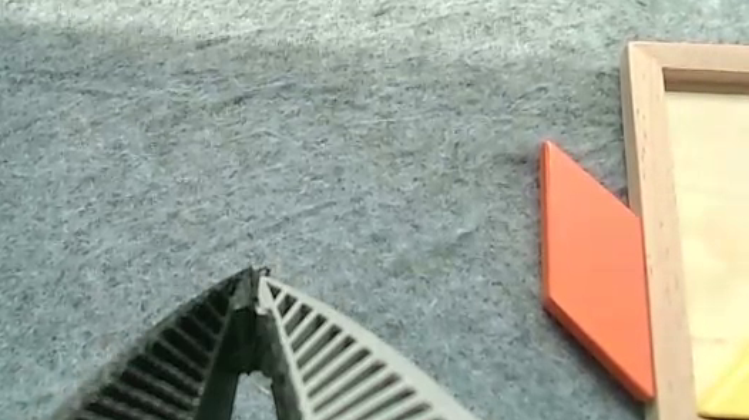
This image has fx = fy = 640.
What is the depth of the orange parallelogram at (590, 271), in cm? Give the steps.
Physical span ≈ 2.6 cm
Edges: (542, 275), (644, 267)
Span in the image = √((644 - 542)² + (275 - 267)²) = 102 px
Distance = focal length × physical span / span in the image = 640 × 2.6 / 102 = 16.3 cm
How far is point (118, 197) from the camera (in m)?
0.206
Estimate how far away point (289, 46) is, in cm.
22.2
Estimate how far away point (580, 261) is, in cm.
17.4
